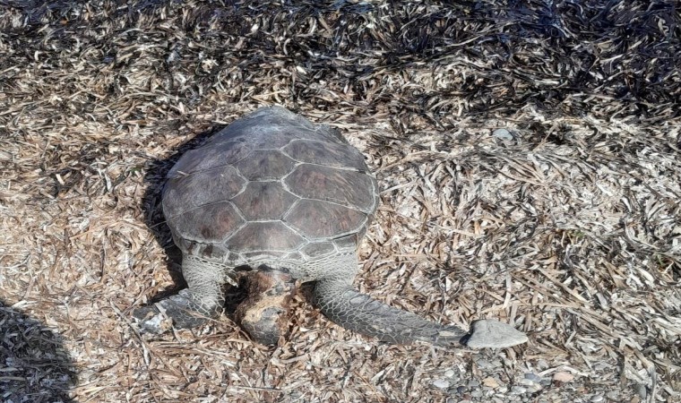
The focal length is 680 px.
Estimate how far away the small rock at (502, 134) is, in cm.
455.9
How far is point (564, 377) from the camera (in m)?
3.123
